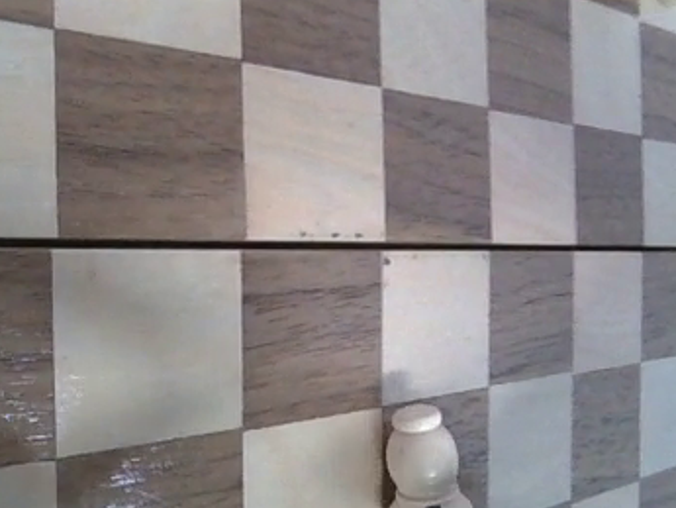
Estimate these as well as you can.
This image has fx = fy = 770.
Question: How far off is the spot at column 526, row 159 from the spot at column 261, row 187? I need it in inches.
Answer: approximately 3 in

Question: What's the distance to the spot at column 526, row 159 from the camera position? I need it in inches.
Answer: approximately 7 in

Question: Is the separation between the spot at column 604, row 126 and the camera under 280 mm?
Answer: yes

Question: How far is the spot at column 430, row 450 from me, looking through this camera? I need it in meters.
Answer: approximately 0.14 m

